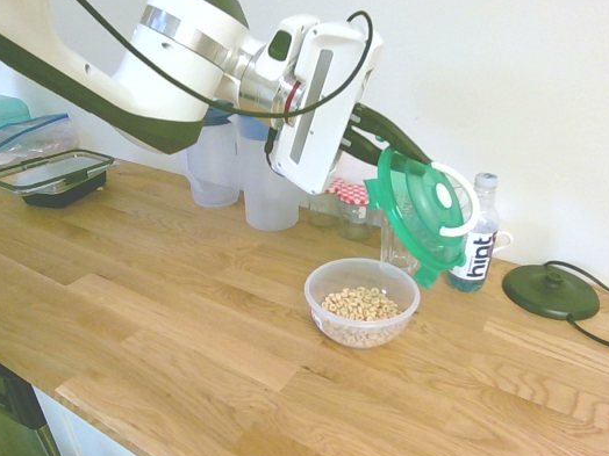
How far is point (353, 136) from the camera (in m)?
0.51
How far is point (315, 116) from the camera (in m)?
0.51
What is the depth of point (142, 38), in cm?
43.3
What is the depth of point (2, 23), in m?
0.30
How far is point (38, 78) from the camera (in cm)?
34.7
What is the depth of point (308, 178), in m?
0.56
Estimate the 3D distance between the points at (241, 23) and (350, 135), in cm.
16.4
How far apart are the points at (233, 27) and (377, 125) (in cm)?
17.9
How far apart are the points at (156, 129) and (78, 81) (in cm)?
8.8
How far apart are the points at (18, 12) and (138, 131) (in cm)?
14.6
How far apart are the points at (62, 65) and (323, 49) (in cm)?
24.7
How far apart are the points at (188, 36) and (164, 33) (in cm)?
2.3
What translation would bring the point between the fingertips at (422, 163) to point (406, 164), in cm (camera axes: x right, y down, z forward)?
-1.8, 0.2, -0.2
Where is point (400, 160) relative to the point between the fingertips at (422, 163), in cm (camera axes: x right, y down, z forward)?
-2.5, -0.2, -0.1
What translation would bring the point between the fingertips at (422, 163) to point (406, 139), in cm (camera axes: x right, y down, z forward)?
-1.8, -2.5, -0.2
